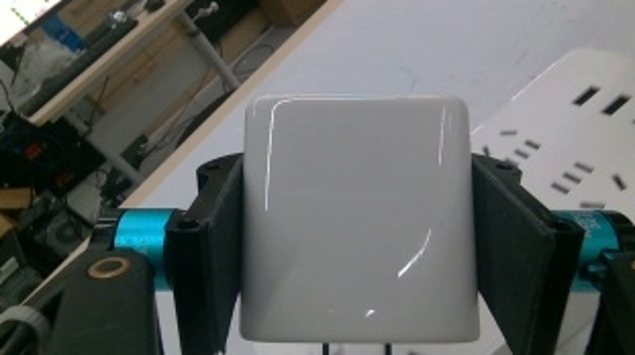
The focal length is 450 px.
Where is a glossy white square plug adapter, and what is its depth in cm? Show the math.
Position in the image: (360, 272)
Edges: (360, 98), (360, 341)
Size in pixels = 341 − 98 = 243 px
Physical size ≈ 4.4 cm
Depth = focal length × physical size / size in pixels = 450 × 4.4 / 243 = 8.1 cm
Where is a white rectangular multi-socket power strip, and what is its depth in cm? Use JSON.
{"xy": [619, 131], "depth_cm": 17.5}
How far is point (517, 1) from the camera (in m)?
0.330
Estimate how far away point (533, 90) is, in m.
0.215
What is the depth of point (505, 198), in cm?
7.0
